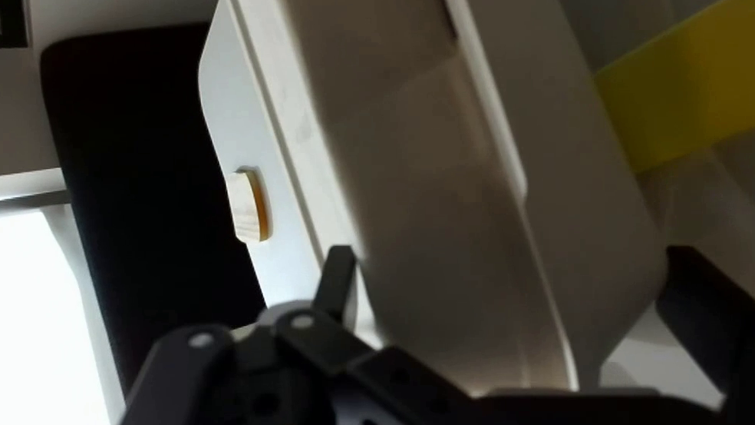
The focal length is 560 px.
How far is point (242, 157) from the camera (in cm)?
50.3
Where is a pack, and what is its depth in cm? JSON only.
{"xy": [426, 162], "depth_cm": 13.5}
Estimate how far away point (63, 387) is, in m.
1.130
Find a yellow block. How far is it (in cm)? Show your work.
Position in the image: (733, 70)
Edge pixels: (702, 10), (749, 130)
Apparent size = sqrt((749 - 702)**2 + (130 - 10)**2) = 129 px
Real size ~ 3.1 cm
Distance from the camera = focal length * real size / apparent size = 560 * 3.1 / 129 = 13.5 cm
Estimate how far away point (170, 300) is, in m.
1.030
